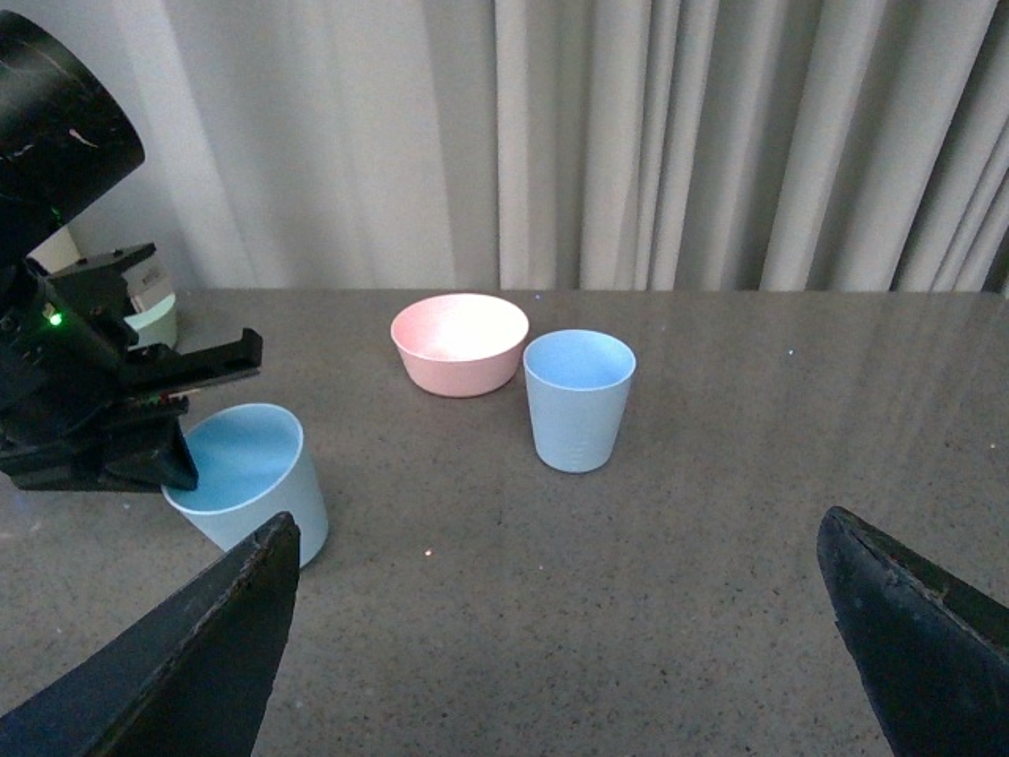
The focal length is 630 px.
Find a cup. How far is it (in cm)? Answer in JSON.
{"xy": [579, 371], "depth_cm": 47.5}
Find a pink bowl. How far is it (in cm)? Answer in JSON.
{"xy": [457, 339], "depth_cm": 60.5}
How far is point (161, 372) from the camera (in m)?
0.29
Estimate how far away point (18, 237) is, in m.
0.22
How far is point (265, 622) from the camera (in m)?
0.09
